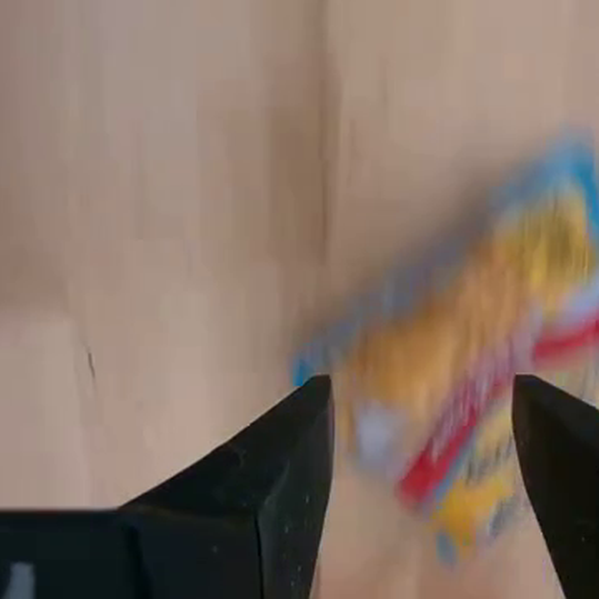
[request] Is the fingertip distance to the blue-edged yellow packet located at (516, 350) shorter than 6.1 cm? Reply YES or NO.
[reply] NO.
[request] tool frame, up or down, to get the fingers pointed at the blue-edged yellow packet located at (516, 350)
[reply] Down.
